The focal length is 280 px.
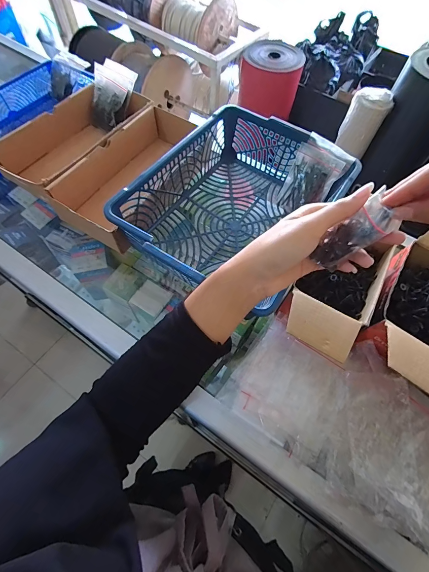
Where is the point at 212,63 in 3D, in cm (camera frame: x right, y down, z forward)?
(-0.7, -85.3, 108.5)

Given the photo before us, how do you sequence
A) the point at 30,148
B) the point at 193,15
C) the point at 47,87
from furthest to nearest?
the point at 193,15
the point at 47,87
the point at 30,148

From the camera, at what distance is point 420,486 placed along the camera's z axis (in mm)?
256

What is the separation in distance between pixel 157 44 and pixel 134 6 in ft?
0.545

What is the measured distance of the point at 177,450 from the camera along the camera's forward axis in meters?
1.232

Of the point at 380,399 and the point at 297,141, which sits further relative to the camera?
the point at 297,141

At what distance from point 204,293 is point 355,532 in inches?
10.37

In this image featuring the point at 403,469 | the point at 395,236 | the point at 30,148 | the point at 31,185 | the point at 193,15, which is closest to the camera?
the point at 395,236

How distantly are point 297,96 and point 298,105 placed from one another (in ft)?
0.116

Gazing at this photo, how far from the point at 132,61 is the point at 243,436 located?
155.2 cm

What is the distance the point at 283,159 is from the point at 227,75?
1625 mm

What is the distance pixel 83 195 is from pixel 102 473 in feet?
1.236

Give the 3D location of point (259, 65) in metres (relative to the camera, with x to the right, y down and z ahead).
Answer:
(0.179, -0.872, 1.120)

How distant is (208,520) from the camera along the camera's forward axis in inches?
10.05

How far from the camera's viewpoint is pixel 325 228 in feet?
0.704

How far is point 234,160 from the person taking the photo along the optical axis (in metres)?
0.499

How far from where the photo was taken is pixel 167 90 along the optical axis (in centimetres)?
130.8

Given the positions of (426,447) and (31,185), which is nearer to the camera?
(426,447)

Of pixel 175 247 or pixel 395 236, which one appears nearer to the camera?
pixel 395 236

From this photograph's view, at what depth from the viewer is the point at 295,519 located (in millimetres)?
1168

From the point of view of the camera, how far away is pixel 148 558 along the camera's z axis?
0.691ft

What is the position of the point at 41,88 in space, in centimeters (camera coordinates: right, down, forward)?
(-33.8, -38.5, 55.4)

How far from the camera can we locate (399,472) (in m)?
0.261
